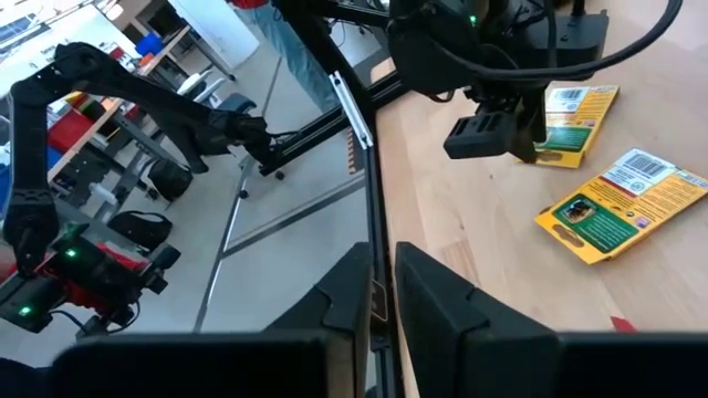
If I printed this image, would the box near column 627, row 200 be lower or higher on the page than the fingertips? Higher.
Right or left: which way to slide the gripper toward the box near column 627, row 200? Right.
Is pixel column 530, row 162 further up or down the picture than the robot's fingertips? Up.
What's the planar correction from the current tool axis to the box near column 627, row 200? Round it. Right by 9 in; down by 2 in.
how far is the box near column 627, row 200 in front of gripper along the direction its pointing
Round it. 8 in.
